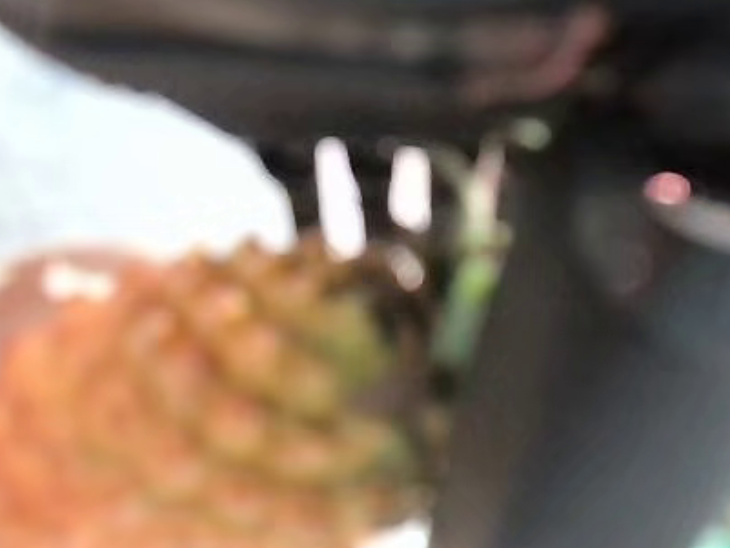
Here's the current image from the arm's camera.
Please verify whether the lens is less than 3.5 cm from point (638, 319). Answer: No.
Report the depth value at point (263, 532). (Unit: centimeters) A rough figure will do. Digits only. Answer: 10
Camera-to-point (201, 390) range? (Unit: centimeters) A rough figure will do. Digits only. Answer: 10
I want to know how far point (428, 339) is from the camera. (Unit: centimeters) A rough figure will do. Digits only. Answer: 11
